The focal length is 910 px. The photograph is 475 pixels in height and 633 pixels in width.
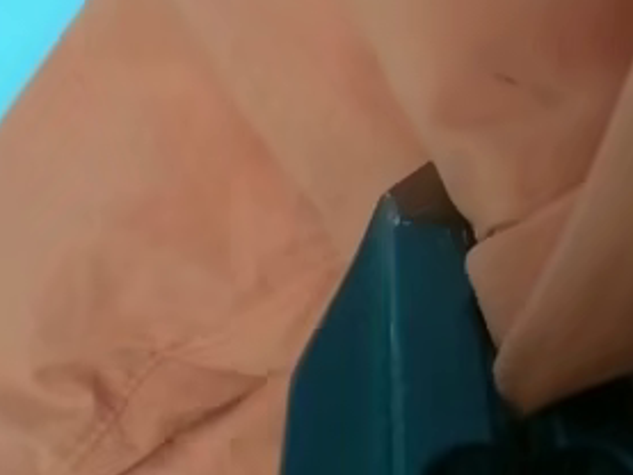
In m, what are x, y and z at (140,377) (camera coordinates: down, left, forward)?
(0.021, 0.027, 0.145)

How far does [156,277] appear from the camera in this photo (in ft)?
0.47

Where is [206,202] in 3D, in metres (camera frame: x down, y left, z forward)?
(-0.006, 0.016, 0.138)

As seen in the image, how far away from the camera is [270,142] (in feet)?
0.41

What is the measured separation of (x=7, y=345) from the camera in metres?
0.15

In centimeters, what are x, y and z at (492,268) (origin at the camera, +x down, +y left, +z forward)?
(0.2, -1.3, 6.7)

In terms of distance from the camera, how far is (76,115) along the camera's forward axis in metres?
0.15

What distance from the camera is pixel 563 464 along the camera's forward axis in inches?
2.46

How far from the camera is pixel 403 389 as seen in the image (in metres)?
0.06

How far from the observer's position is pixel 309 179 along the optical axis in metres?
0.12

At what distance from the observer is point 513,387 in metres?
0.06

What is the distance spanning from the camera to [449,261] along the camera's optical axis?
0.07 meters
